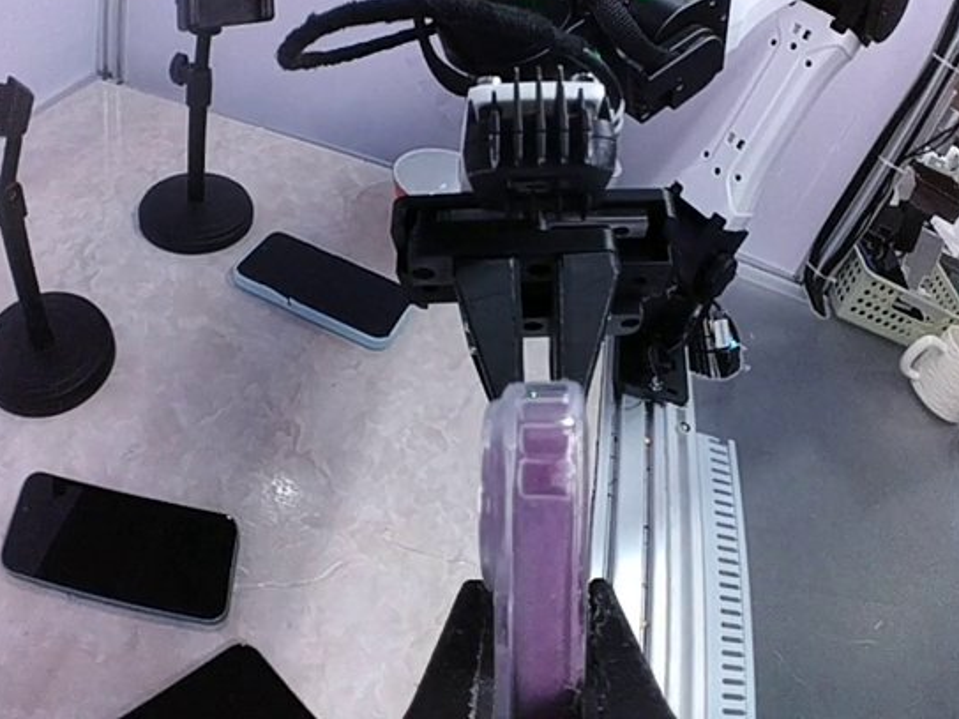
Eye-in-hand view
Looking at the image, how far left or right of the fingertips is the dark phone near (237,684) (centimetres)? Return JSON. Use signs: + is right.
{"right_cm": -15.4}

Relative to the claw's center line in the wrist camera, how far up or down is the dark phone near (237,684) (centimetres)? Return JSON. Count up as positive.
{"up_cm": -21.1}

Determine the axial distance between the fingertips and the dark phone near (237,684). Use centimetres. Return JSON.
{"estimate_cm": 8.2}

